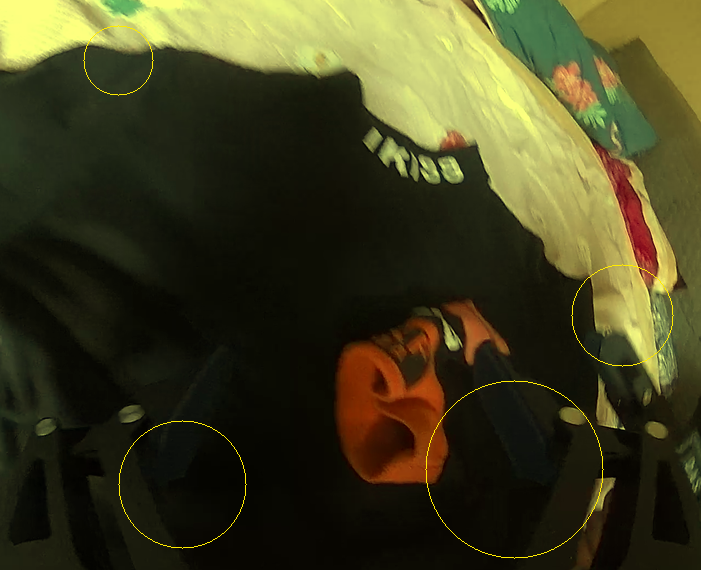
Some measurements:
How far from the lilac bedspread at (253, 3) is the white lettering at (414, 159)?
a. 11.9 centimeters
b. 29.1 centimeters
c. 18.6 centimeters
c.
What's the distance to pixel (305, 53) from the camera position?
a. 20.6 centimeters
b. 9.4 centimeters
a.
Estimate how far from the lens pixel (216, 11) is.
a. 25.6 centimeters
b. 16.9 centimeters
b.
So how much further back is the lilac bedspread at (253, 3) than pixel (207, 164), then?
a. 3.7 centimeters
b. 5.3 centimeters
b.
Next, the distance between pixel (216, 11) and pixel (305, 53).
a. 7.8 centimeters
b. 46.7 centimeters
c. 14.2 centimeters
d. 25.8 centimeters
a.
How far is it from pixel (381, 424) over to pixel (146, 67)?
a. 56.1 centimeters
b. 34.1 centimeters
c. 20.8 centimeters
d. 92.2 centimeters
c.
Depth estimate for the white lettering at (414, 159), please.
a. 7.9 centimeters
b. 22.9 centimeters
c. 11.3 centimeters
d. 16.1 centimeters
b.
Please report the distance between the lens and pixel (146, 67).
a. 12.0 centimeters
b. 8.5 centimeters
a.
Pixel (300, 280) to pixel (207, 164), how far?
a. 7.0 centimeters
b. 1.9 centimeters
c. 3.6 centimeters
a.
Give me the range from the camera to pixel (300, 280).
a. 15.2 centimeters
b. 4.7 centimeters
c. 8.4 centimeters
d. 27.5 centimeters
a.
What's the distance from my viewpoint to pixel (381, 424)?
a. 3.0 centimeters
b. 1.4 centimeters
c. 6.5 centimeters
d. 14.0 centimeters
d.
